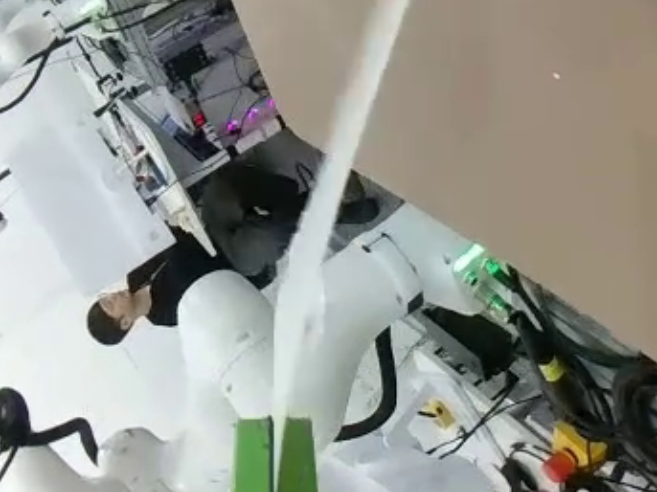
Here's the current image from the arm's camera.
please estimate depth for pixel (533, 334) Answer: about 78.7 centimetres
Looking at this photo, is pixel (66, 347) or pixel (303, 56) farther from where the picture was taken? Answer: pixel (66, 347)
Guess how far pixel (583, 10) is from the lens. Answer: about 34.0 centimetres
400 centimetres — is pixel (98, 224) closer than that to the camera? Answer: yes
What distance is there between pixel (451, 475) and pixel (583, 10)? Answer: about 77.0 centimetres
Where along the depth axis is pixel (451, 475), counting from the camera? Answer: about 95.6 centimetres
